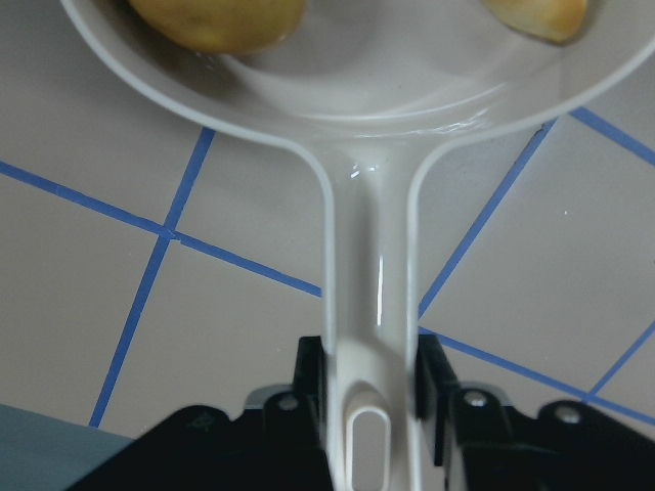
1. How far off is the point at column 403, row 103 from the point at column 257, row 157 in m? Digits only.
0.196
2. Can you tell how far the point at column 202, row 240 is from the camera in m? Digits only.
0.398
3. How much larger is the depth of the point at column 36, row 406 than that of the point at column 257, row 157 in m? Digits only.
0.086
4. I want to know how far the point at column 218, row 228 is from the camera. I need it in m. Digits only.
0.395
